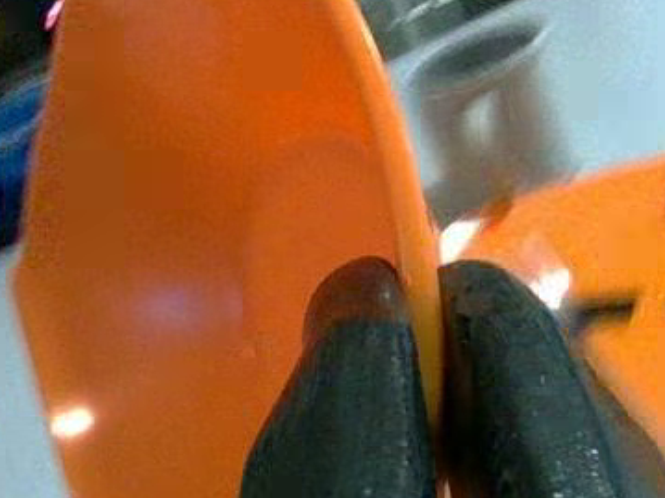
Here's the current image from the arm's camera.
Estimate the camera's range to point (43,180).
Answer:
20.9 cm, roughly.
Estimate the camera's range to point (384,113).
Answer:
8.5 cm, roughly.
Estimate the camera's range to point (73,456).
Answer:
20.9 cm, roughly.
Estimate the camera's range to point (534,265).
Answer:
31.8 cm, roughly.
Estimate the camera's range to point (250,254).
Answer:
18.1 cm, roughly.
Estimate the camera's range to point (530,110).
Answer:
37.5 cm, roughly.
